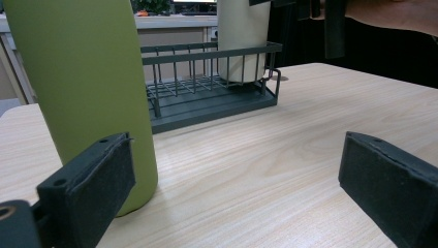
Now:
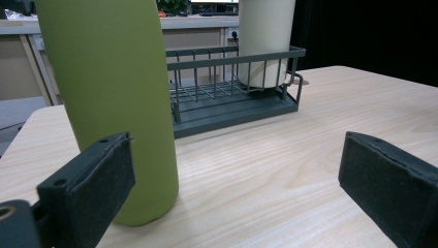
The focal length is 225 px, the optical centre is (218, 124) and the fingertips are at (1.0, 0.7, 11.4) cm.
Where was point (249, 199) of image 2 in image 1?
[227, 188]
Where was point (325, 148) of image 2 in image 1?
[302, 138]
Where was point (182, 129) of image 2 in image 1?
[162, 124]
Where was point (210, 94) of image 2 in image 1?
[190, 89]
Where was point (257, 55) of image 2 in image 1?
[235, 50]
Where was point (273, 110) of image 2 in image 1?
[253, 104]
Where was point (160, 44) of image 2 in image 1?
[135, 40]
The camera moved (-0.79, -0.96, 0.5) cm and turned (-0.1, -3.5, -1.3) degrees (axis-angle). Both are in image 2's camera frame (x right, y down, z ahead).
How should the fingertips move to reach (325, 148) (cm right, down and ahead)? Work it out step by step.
Match in image 1: (302, 138)
Lens distortion: small
Corrected for the turn = (302, 138) rotated by (0.1, 3.5, 1.3) degrees = (318, 140)
Disparity in y = 140 - 148 = -8 px, too small to triangulate
Estimated depth ≈ 29.0 cm
Right of the camera = (x - centre x) · depth / focal length = (325 - 218) · 29.0 / 225 = 13.8 cm
Down from the camera = (y - centre y) · depth / focal length = (148 - 124) · 29.0 / 225 = 3.1 cm
Offset = (right, down, depth) - fingertips = (13.8, 3.1, 29.0) - (1.0, 0.7, 11.4) = (12.8, 2.4, 17.6) cm
Between the fingers? no
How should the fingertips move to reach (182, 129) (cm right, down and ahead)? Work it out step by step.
Match in image 1: (162, 124)
Lens distortion: small
Corrected for the turn = (162, 124) rotated by (0.1, 3.5, 1.3) degrees = (176, 123)
Disparity in x = 176 - 182 = -6 px, too small to triangulate
Estimated depth ≈ 31.0 cm
Right of the camera = (x - centre x) · depth / focal length = (182 - 218) · 31.0 / 225 = -5.0 cm
Down from the camera = (y - centre y) · depth / focal length = (129 - 124) · 31.0 / 225 = 0.7 cm
Offset = (right, down, depth) - fingertips = (-5.0, 0.7, 31.0) - (1.0, 0.7, 11.4) = (-6.0, 0.0, 19.6) cm
Between the fingers? no
